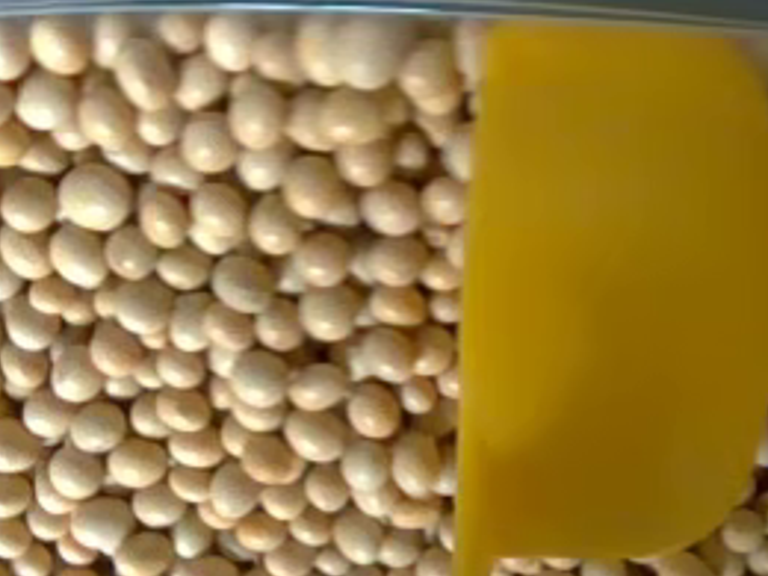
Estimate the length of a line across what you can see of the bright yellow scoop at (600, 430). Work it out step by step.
Physical size ≈ 3.2 cm
Edge pixels: (462, 423), (757, 440)
Size in the image = √((757 − 462)² + (440 − 423)²) = 295 px
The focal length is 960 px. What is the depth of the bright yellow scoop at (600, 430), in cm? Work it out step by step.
Distance from the camera = focal length × physical size ÷ size in the image = 960 × 3.2 ÷ 295 = 10.4 cm
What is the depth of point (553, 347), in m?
0.097
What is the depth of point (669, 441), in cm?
10.1
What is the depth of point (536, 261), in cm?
9.6
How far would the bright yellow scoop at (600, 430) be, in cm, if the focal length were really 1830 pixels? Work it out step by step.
Distance from the camera = focal length × physical size ÷ size in the image = 1830 × 3.2 ÷ 295 = 19.9 cm
